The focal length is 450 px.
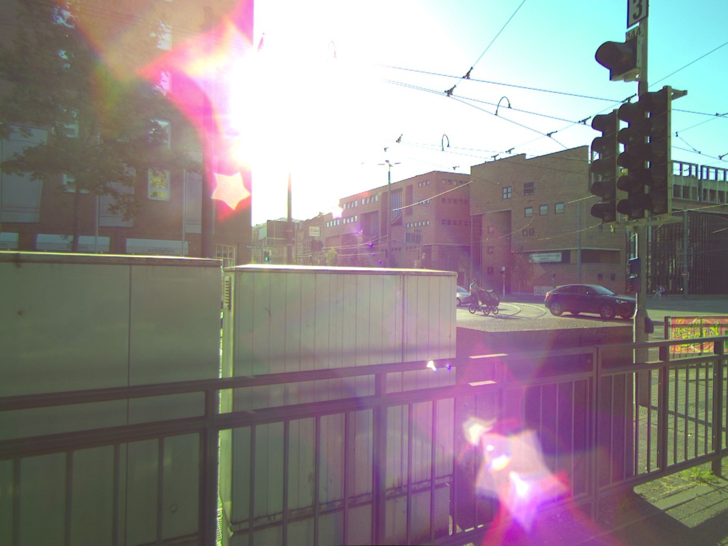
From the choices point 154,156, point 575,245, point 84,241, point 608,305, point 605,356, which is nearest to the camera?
point 605,356

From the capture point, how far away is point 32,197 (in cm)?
1988

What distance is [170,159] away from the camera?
48.6 feet

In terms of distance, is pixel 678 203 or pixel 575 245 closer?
pixel 575 245

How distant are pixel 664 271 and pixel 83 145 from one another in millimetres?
71560

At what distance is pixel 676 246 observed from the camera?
188 feet

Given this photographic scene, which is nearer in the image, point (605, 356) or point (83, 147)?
point (605, 356)

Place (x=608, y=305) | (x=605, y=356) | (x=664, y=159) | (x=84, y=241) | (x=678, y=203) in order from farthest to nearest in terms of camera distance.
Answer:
1. (x=678, y=203)
2. (x=84, y=241)
3. (x=608, y=305)
4. (x=605, y=356)
5. (x=664, y=159)

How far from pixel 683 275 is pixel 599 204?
6337 cm

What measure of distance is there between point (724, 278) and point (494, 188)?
4111cm

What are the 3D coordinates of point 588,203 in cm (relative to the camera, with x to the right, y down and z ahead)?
(283, -84, 548)

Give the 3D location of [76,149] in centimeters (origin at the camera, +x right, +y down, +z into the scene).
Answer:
(-843, -349, 1371)

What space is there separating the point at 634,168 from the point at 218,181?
25859mm

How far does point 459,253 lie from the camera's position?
2778 inches

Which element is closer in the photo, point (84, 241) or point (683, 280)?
point (84, 241)

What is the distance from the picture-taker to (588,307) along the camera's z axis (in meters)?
20.4

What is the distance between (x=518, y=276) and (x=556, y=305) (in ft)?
160

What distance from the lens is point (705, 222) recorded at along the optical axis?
64570 millimetres

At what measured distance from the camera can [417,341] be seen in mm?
11547

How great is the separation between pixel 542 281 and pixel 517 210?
1164 centimetres

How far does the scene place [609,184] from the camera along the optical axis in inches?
208

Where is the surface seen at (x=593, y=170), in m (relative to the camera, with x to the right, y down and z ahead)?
(2.94, -1.26, 5.58)

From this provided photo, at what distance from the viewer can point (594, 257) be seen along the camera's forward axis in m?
65.2
